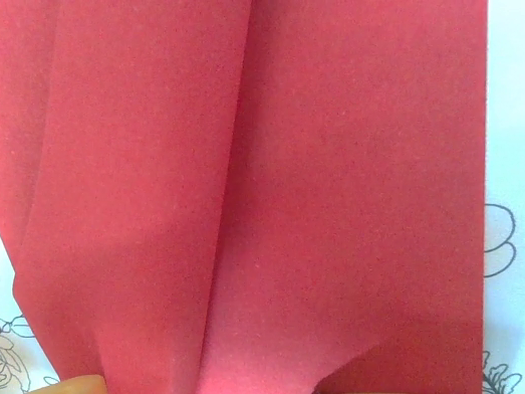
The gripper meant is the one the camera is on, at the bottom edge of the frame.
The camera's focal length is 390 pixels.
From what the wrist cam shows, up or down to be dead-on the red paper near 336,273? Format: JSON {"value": "up"}
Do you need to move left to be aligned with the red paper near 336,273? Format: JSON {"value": false}
